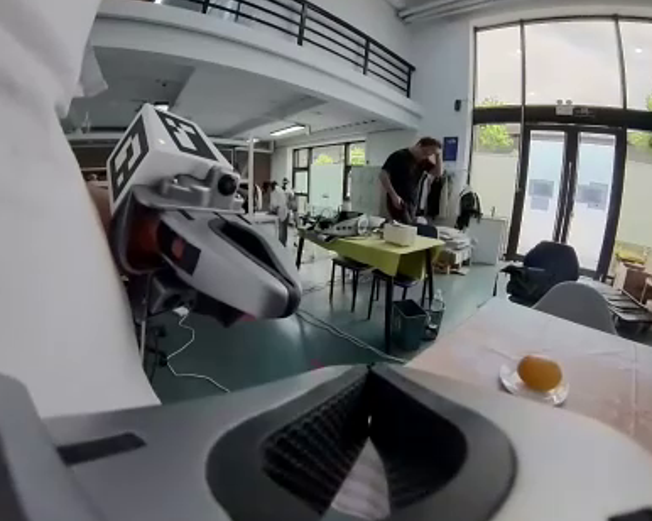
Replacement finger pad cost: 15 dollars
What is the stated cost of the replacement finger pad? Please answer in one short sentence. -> The replacement finger pad costs 15 dollars.
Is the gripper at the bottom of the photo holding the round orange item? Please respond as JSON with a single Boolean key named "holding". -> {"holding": false}
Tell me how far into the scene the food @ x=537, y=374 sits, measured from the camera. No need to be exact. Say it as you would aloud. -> thirty-seven centimetres
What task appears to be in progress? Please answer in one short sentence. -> The grippers appear to be in use for a tabletop handling task, possibly involving the item on the small plate.
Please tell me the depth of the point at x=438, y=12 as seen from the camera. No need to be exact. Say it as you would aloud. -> three hundred twenty-three centimetres
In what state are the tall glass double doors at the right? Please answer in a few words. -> They appear shut.
